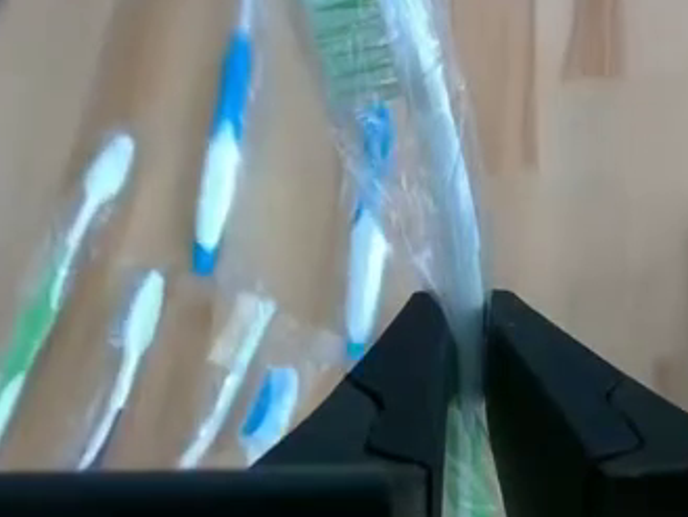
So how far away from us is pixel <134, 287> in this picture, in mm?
291 mm

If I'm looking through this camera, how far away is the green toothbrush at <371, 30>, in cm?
12.3 cm

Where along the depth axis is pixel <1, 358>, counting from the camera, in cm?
28.8 cm

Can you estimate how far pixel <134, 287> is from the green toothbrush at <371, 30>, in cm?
19.8 cm

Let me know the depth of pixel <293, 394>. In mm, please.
269 mm

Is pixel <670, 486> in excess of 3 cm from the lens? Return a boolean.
true

